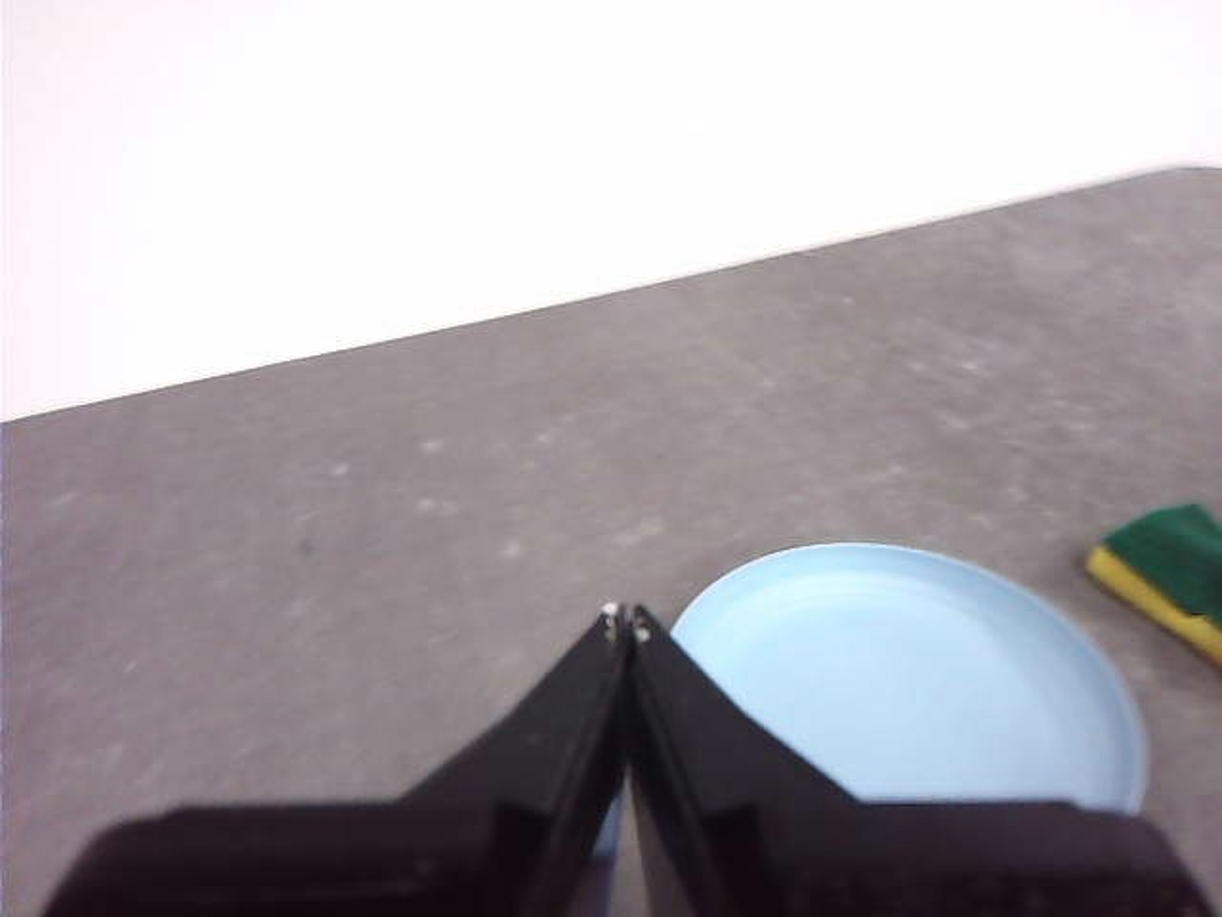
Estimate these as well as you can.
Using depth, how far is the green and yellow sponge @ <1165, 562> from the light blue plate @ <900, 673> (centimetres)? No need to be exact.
15
